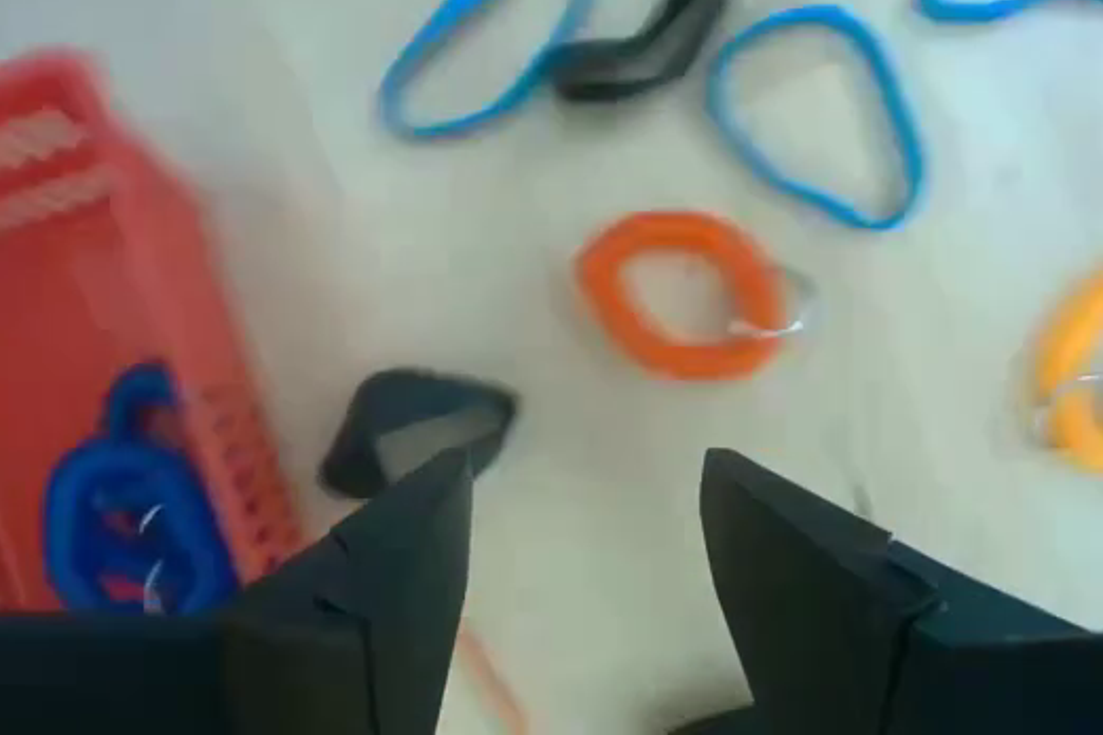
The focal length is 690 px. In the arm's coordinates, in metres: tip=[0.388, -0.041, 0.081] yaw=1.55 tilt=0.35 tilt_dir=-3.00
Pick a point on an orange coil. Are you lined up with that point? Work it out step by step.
Orange coil: pixel (687, 292)
Going straight down, the gripper lands at: (576, 429)
Offset right in the image ≈ 0.031 m
Offset up in the image ≈ 0.039 m
Image right, in the arm's axes = (cos(yaw), sin(yaw)) = (cos(1.55), sin(1.55)) = (0.021, 1.000)
Image up, in the arm's axes = (-sin(yaw), cos(yaw)) = (-1.000, 0.021)
Move = offset right × image right + offset up × image up = 0.031 × (0.021, 1.000) + 0.039 × (-1.000, 0.021) = (-0.038, 0.032) m
Goal = tip + move = (0.388, -0.041) + (-0.038, 0.032) = (0.350, -0.009) m
Length of the move = √((-0.038)² + 0.032²) = 0.050 m
Lined up (within 0.02 m)? 0.050 ≥ 0.02, so no
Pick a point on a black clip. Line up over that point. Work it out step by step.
Black clip: pixel (410, 431)
Going straight down, the gripper lands at: (576, 429)
Offset right in the image ≈ -0.043 m
Offset up in the image ≈ 0.001 m
Image right, in the arm's axes = (cos(yaw), sin(yaw)) = (cos(1.55), sin(1.55)) = (0.021, 1.000)
Image up, in the arm's axes = (-sin(yaw), cos(yaw)) = (-1.000, 0.021)
Move = offset right × image right + offset up × image up = -0.043 × (0.021, 1.000) + 0.001 × (-1.000, 0.021) = (-0.002, -0.043) m
Goal = tip + move = (0.388, -0.041) + (-0.002, -0.043) = (0.386, -0.084) m
Length of the move = √((-0.002)² + (-0.043)²) = 0.043 m
Lined up before moving (within 0.02 m)? 0.043 ≥ 0.02, so no
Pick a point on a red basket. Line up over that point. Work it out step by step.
Red basket: pixel (11, 250)
Going straight down, the gripper lands at: (576, 429)
Offset right in the image ≈ -0.164 m
Offset up in the image ≈ 0.053 m
Image right, in the arm's axes = (cos(yaw), sin(yaw)) = (cos(1.55), sin(1.55)) = (0.021, 1.000)
Image up, in the arm's axes = (-sin(yaw), cos(yaw)) = (-1.000, 0.021)
Move = offset right × image right + offset up × image up = -0.164 × (0.021, 1.000) + 0.053 × (-1.000, 0.021) = (-0.056, -0.163) m
Goal = tip + move = (0.388, -0.041) + (-0.056, -0.163) = (0.332, -0.204) m
Length of the move = √((-0.056)² + (-0.163)²) = 0.172 m
Lined up before moving (within 0.02 m)? 0.172 ≥ 0.02, so no
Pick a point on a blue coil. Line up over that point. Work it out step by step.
Blue coil: pixel (125, 512)
Going straight down, the gripper lands at: (576, 429)
Offset right in the image ≈ -0.122 m
Offset up in the image ≈ -0.021 m
Image right, in the arm's axes = (cos(yaw), sin(yaw)) = (cos(1.55), sin(1.55)) = (0.021, 1.000)
Image up, in the arm's axes = (-sin(yaw), cos(yaw)) = (-1.000, 0.021)
Move = offset right × image right + offset up × image up = -0.122 × (0.021, 1.000) + (-0.021) × (-1.000, 0.021) = (0.018, -0.122) m
Goal = tip + move = (0.388, -0.041) + (0.018, -0.122) = (0.406, -0.163) m
Length of the move = √(0.018² + (-0.122)²) = 0.123 m
Lined up before moving (within 0.02 m)? 0.123 ≥ 0.02, so no
